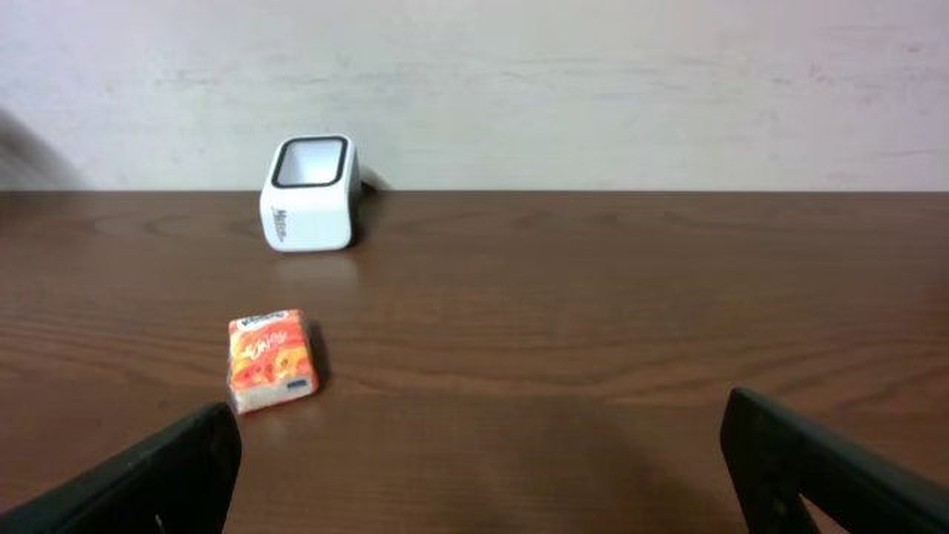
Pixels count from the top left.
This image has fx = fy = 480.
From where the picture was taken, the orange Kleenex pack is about 0.308 metres away.
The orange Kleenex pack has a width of 0.050 metres.
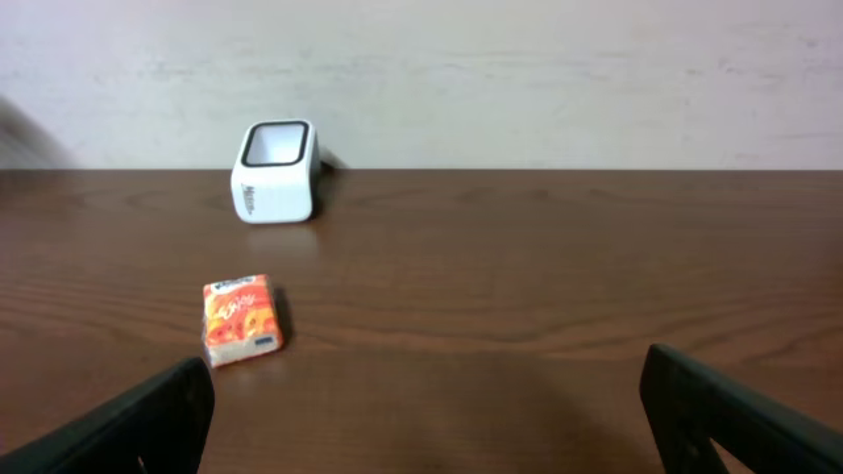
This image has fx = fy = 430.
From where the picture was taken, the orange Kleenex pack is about 0.307 metres away.
